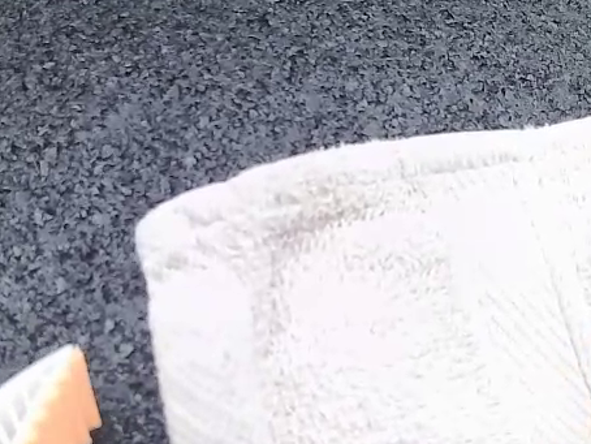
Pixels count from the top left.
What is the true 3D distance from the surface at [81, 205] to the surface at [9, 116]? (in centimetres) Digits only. 2.8
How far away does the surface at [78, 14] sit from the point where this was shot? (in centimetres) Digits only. 15.0
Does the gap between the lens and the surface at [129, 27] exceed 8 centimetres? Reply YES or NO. YES
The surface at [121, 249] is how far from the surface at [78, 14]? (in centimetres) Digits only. 5.8
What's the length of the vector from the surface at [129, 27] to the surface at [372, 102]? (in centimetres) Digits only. 5.7
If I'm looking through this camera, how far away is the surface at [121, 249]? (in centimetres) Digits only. 13.2
